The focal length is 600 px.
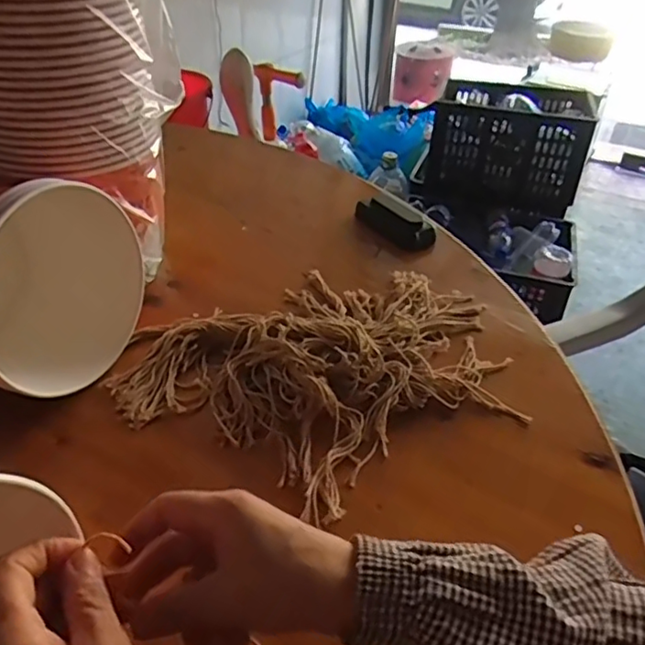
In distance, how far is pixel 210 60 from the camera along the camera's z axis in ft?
6.715

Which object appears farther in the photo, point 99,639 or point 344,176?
point 344,176

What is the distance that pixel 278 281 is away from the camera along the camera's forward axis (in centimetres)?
64.6

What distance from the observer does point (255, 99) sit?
1533 millimetres

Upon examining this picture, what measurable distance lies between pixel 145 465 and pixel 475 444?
249 millimetres

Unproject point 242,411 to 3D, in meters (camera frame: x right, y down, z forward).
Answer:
(-0.063, 0.070, 0.467)

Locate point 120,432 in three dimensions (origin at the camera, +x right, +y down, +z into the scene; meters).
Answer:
(-0.155, 0.085, 0.460)

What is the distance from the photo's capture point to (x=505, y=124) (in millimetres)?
1632

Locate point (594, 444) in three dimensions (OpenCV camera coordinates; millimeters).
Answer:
(209, 94, 461)

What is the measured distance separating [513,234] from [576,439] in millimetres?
1273

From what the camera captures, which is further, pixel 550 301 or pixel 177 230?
pixel 550 301

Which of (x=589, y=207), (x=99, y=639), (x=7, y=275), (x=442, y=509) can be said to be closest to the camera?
(x=99, y=639)

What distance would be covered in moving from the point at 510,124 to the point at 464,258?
112.6 centimetres

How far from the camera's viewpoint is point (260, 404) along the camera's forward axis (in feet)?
1.538

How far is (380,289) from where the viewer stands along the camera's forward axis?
24.16 inches

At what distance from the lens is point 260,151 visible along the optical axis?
2.953ft

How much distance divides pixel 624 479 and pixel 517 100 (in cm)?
157.4

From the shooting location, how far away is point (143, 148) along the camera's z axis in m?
0.533

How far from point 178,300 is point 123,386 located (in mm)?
133

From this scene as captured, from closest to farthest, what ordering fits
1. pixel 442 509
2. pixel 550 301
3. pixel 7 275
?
pixel 442 509, pixel 7 275, pixel 550 301

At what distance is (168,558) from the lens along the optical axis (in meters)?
0.325

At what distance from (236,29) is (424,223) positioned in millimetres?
1667

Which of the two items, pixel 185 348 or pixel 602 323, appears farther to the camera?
pixel 602 323
